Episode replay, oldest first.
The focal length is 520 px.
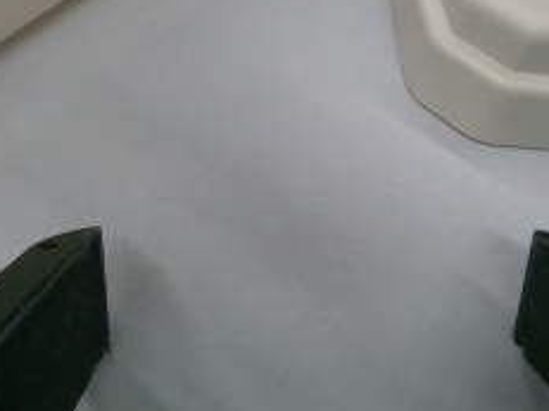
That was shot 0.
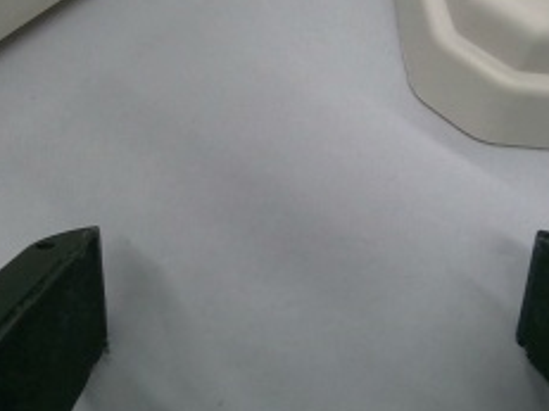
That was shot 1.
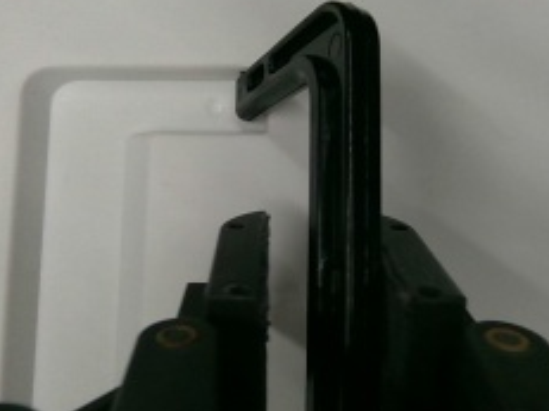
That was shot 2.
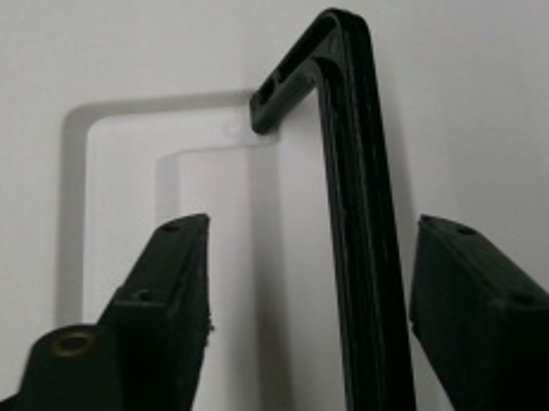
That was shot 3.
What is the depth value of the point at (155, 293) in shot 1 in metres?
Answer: Somewhere near 0.103m.
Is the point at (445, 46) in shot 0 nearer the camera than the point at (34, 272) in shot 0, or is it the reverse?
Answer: Going with the point at (34, 272) in shot 0.
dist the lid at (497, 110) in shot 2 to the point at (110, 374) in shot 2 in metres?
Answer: About 0.116m, straight-line.
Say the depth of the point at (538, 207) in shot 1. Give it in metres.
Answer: Roughly 0.113m from the viewpoint.
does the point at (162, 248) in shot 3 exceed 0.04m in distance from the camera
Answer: Yes.
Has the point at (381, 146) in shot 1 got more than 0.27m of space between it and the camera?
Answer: No.
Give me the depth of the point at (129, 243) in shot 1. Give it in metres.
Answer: I'd estimate 0.108m.
